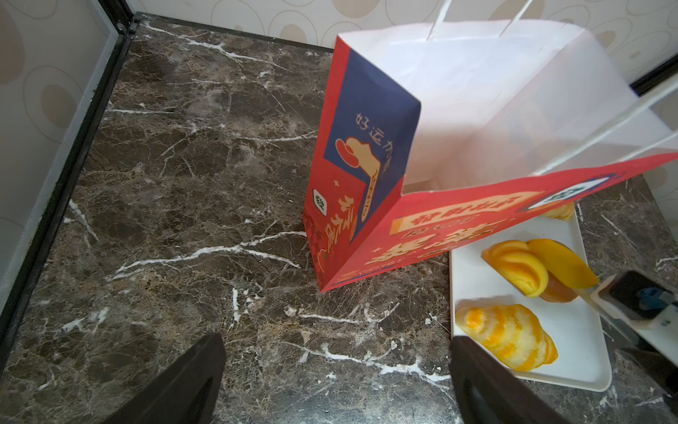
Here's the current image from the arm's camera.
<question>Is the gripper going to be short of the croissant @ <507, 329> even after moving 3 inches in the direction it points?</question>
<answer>Yes.</answer>
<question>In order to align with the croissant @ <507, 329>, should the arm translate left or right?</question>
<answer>Right.</answer>
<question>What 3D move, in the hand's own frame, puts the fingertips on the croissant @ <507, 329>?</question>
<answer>Right: 9.3 inches, down: 7.7 inches, forward: 6.3 inches.</answer>
